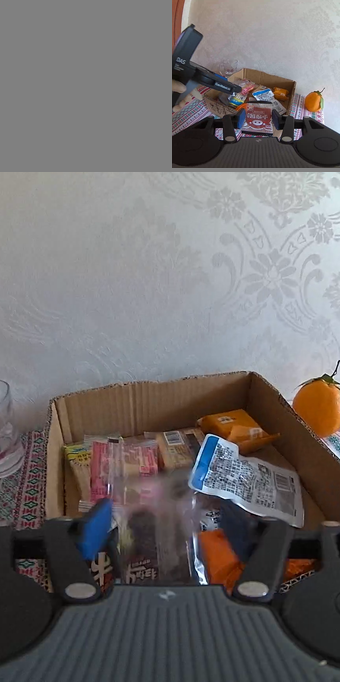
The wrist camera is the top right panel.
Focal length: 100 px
point 263,109 vs point 328,41 farther	point 328,41
distance camera to the cloth at 184,116 (cm)	26
distance from camera to point 229,59 (cm)	51
point 287,64 z distance from camera (cm)	41
estimated depth of the red packet at 258,116 (cm)	14
point 328,139 depth from viewpoint (cm)	4
point 251,102 z-depth (cm)	16
depth at point 219,19 (cm)	46
